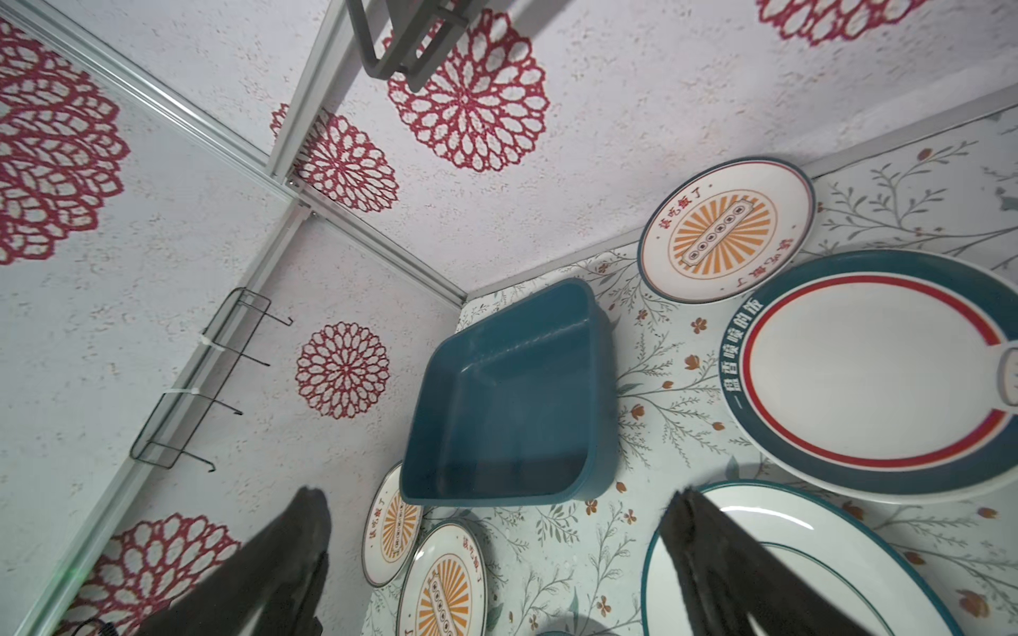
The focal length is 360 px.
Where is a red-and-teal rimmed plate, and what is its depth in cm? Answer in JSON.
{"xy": [867, 363], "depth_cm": 26.6}
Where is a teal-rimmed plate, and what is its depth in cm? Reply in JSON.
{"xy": [828, 548], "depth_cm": 24.2}
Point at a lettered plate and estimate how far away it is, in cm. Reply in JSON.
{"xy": [394, 518], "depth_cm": 61.6}
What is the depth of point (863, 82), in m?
0.331
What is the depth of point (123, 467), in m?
0.451
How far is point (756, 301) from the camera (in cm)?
33.2
